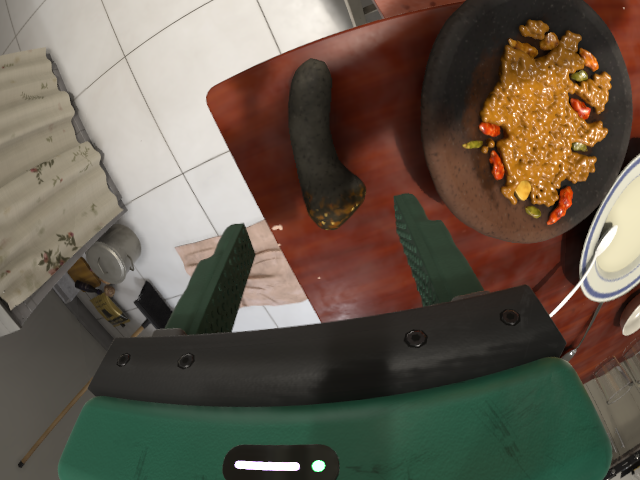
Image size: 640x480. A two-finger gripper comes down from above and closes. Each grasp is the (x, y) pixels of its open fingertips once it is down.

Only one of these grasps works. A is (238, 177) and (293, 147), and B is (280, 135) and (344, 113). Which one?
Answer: B

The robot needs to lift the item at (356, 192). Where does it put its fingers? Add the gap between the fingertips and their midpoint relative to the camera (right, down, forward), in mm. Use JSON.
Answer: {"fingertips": [[282, 152], [345, 133]], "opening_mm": 56, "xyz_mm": [-5, -81, 253]}

